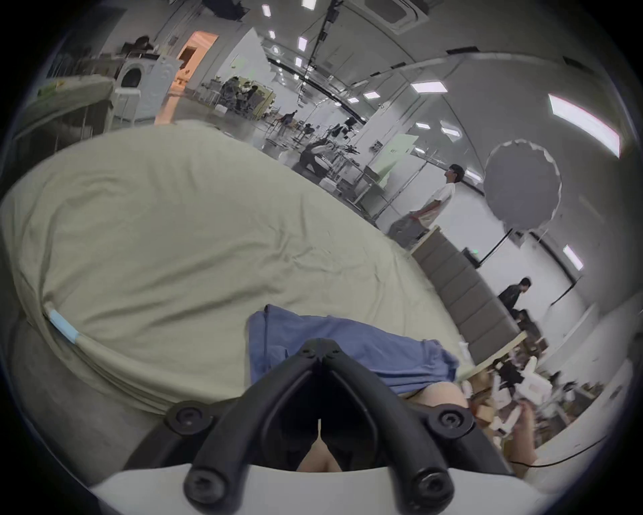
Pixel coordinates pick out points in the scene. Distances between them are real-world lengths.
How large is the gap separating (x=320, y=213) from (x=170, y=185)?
58.1 cm

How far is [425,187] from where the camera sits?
3017 millimetres

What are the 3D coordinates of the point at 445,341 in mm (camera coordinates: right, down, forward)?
(580, 387, 711)

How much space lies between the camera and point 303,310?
330 millimetres

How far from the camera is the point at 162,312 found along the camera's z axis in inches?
6.62

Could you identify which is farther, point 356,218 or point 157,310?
point 356,218

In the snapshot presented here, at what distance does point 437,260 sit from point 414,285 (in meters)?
0.606

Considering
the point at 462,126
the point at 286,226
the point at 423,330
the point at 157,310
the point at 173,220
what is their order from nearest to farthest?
1. the point at 157,310
2. the point at 173,220
3. the point at 286,226
4. the point at 423,330
5. the point at 462,126

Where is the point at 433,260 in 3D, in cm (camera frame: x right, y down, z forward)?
(93.1, 1.9, 141.7)

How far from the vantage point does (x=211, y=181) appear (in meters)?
0.434

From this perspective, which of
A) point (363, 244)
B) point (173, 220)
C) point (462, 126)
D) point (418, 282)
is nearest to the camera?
point (173, 220)

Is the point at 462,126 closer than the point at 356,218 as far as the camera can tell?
No

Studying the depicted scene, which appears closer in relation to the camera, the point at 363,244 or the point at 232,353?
the point at 232,353

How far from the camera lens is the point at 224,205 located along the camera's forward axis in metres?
0.400

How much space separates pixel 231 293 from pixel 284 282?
0.367 ft

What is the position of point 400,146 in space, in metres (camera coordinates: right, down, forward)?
(1.807, -2.549, 3.629)

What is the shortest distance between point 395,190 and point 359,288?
3.832m

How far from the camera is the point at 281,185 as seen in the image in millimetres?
737

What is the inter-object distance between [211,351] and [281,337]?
10.1cm

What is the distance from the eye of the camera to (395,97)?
450.2 cm

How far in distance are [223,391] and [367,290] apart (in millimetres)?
463

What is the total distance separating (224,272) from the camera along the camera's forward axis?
0.911ft

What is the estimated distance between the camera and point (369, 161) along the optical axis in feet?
18.953
